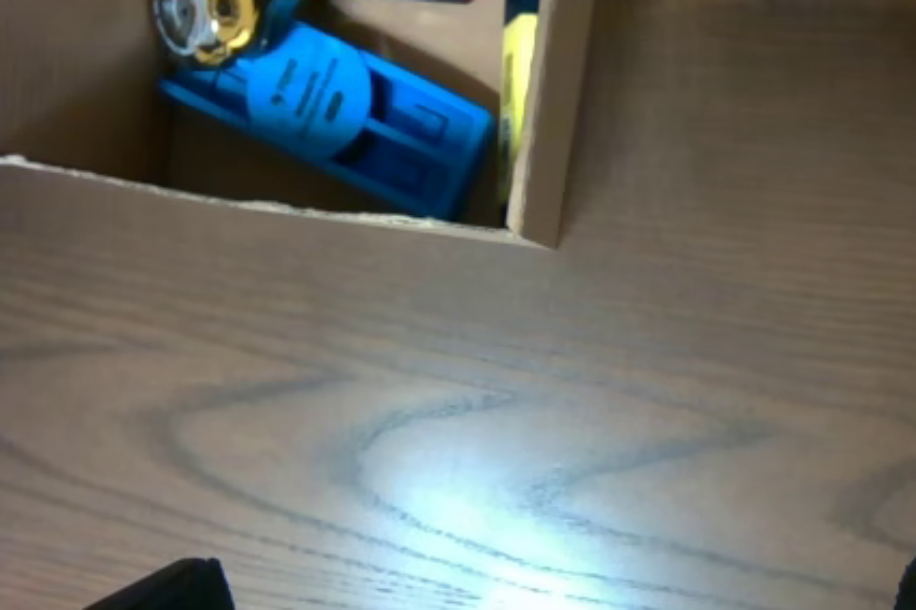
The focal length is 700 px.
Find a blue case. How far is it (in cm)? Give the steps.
Pixel: (313, 95)
Edges: (237, 58), (475, 175)
Size in the image = sqrt((475 - 237)^2 + (175 - 58)^2) = 265 px
Physical size: about 10.9 cm
Distance = focal length * physical size / size in the image = 700 * 10.9 / 265 = 28.8 cm
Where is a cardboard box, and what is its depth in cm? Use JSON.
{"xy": [70, 115], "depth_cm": 26.4}
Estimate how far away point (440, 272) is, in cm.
31.8
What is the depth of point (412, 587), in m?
0.34
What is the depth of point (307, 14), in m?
0.31
